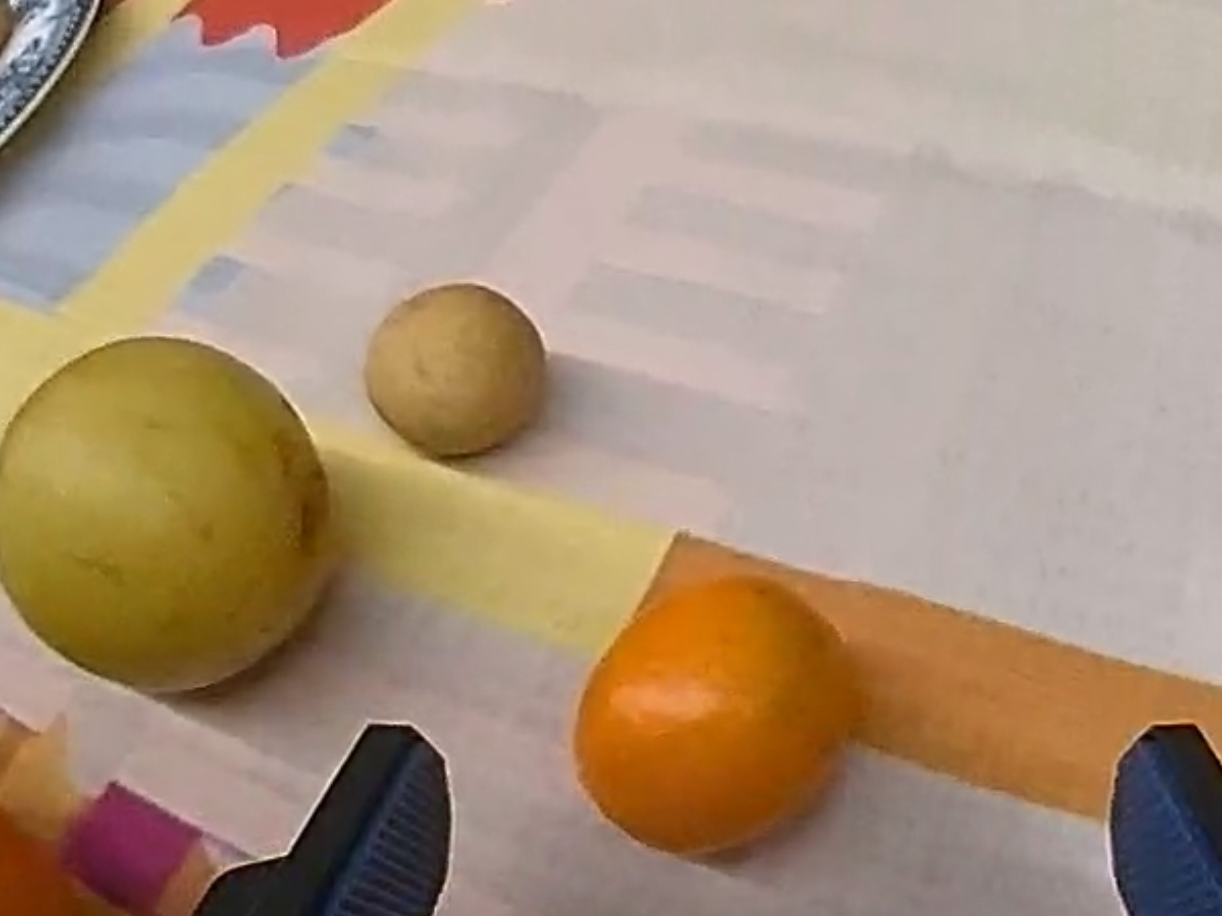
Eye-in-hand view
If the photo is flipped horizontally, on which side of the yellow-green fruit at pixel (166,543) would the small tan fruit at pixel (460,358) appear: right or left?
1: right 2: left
2
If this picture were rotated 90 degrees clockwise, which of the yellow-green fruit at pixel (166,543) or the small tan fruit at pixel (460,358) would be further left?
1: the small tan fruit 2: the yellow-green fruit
2
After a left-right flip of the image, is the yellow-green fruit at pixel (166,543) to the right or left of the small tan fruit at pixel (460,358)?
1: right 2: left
1
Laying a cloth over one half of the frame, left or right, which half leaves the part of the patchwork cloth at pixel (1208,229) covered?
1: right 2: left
1
